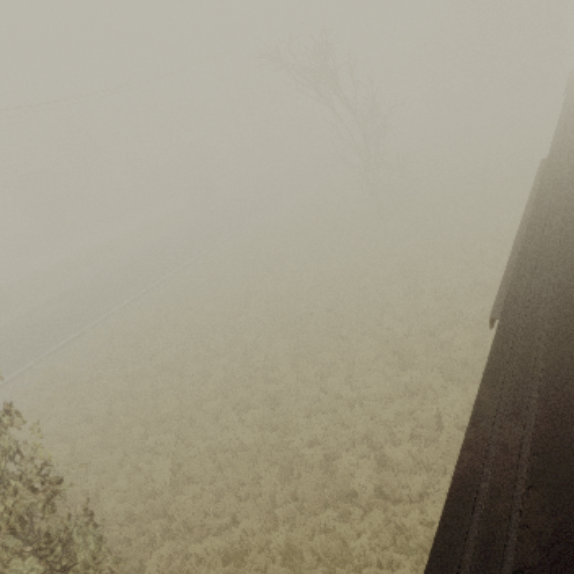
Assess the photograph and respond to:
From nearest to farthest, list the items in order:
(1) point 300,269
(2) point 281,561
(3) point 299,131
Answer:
(2) point 281,561 → (1) point 300,269 → (3) point 299,131

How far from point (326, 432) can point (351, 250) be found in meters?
13.0

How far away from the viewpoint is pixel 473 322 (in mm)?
16411

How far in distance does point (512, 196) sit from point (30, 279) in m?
31.1

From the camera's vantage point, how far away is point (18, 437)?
53.8 ft

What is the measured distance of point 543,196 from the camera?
921cm

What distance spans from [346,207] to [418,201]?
18.1 ft

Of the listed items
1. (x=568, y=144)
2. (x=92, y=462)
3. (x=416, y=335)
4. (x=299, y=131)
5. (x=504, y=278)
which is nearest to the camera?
(x=504, y=278)

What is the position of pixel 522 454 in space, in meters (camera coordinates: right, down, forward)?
(1.70, 1.21, 3.67)

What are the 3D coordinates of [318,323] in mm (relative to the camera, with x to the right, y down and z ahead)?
(1151, 1361, 18807)

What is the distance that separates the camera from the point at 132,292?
27690mm

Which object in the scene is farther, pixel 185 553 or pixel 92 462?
pixel 92 462

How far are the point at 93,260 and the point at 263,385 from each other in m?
26.2

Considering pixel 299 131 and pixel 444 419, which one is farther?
pixel 299 131

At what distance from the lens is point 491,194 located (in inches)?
1067

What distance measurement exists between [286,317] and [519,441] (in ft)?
51.4

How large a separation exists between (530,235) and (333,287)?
13544 millimetres

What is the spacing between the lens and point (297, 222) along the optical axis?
32.9 meters

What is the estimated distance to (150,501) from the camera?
1215 cm

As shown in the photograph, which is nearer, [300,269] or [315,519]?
[315,519]
